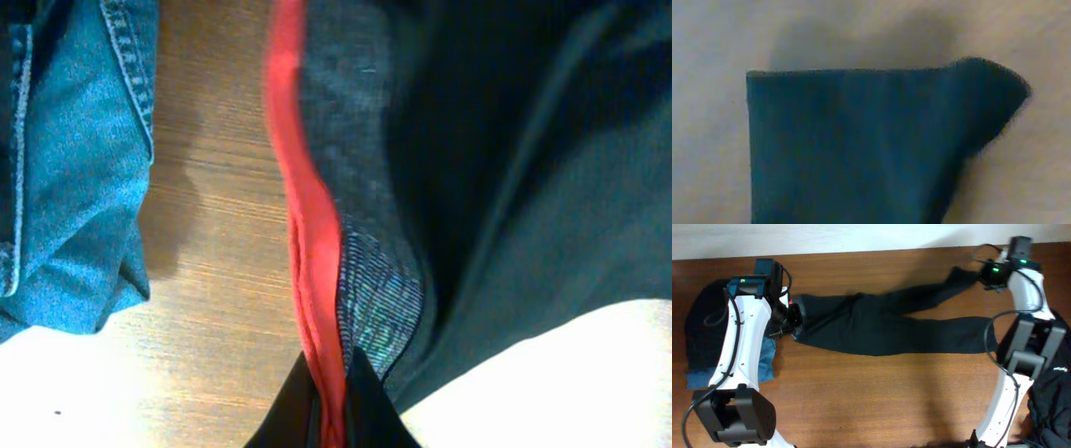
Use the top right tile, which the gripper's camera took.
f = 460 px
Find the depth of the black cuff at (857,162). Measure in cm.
The depth is 17.0 centimetres.
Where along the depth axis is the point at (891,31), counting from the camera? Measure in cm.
Maybe 16.1 centimetres.
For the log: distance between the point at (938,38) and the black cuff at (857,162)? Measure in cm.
Roughly 5.4 centimetres.
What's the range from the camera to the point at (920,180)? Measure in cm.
15.6 centimetres from the camera.
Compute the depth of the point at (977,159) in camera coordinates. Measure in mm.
I'd say 148 millimetres.
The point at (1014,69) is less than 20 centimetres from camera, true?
Yes.
